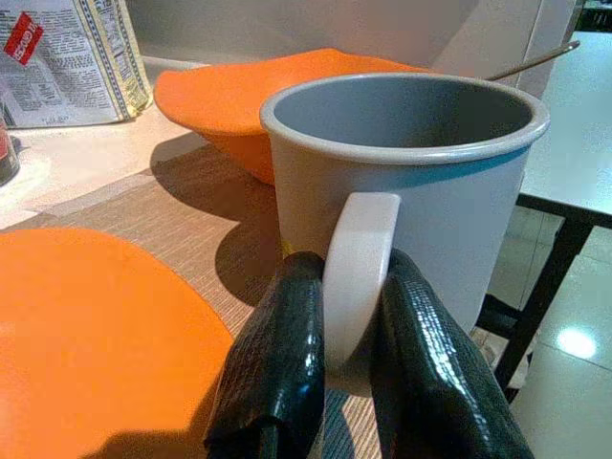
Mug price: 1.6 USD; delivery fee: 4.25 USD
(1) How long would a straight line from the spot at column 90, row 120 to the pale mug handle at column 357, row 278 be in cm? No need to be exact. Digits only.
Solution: 37
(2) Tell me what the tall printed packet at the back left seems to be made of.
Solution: It seems to be made of flexible plastic or foil packaging.
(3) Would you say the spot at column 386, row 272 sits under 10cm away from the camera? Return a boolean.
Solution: True
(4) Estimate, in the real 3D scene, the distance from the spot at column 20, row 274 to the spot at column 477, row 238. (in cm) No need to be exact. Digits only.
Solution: 17
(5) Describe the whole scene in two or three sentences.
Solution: A black two-fingered gripper is at the handle of a pale grey mug above a brown woven-looking mat. An orange bowl sits behind the mug, another orange round item is at the lower left, and a printed packet stands at the back left. To the right, a pale tabletop with a dark frame stands over a shiny tiled floor.
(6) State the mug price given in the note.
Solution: 1.6 USD
